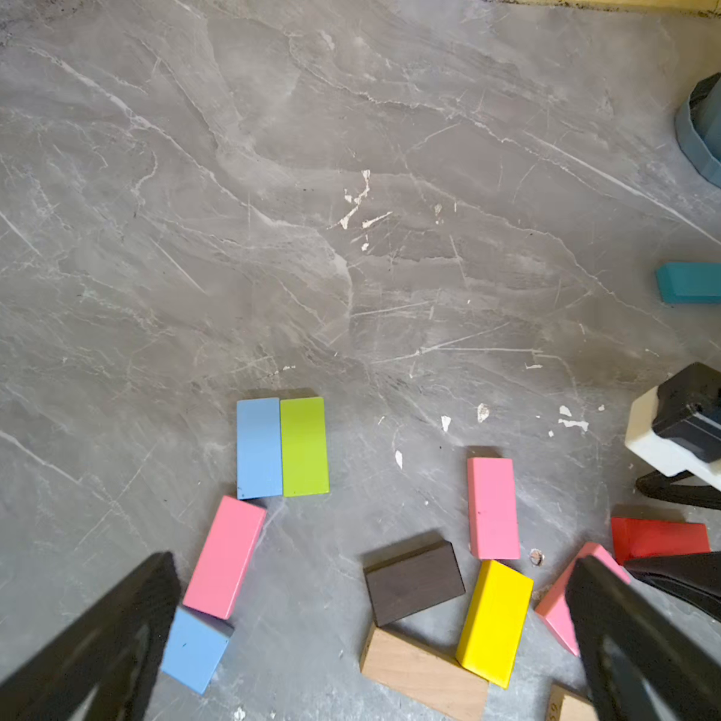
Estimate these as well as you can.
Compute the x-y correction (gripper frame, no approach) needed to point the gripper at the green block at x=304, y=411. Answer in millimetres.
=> left: 42 mm, down: 73 mm
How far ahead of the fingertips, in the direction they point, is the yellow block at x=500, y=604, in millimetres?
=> roughly 97 mm
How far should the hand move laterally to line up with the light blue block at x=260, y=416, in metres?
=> left: 0.071 m
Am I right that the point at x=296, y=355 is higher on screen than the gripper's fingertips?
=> yes
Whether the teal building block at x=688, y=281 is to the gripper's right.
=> yes
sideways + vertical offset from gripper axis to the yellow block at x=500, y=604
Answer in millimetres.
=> right: 86 mm, down: 163 mm
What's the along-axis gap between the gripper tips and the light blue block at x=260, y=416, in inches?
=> roughly 6.4 in
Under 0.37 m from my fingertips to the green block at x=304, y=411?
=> yes
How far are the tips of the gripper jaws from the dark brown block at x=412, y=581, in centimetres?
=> roughly 18.4 cm
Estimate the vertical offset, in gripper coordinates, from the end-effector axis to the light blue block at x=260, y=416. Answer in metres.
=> down: 0.074 m
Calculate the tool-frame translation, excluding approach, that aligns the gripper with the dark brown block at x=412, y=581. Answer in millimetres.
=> right: 30 mm, down: 150 mm
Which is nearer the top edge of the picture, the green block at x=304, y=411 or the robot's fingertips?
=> the green block at x=304, y=411
